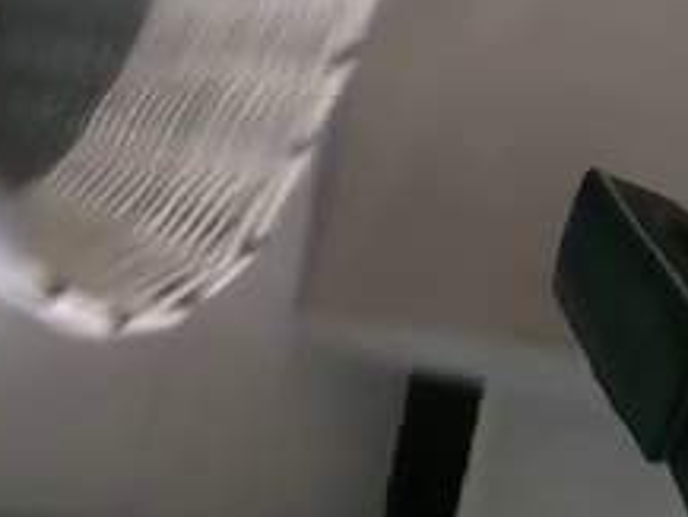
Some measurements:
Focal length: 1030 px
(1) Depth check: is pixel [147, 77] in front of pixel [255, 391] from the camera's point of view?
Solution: Yes
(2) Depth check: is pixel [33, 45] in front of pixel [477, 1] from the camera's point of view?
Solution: Yes
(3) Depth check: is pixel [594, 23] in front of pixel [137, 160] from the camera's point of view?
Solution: No
